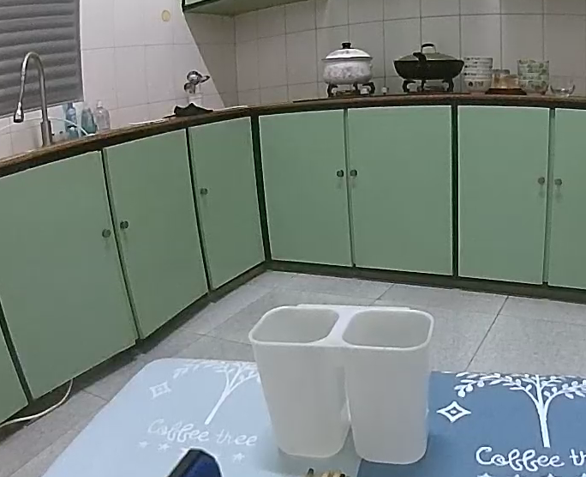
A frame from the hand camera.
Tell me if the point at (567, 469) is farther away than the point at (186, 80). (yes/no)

no

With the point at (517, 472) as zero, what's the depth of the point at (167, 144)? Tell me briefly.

1.58 metres behind.

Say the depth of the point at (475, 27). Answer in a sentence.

The camera is 2.23 metres from the point at (475, 27).

